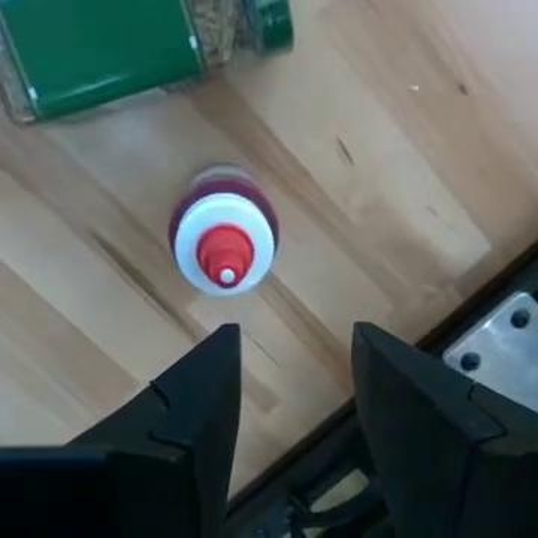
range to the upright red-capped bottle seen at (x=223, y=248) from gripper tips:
6 cm
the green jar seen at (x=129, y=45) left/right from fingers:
Left by 5 cm
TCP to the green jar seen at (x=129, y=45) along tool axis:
8 cm
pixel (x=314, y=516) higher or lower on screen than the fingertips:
Lower
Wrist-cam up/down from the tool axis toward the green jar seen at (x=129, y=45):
Up
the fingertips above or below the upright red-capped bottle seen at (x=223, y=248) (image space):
Below
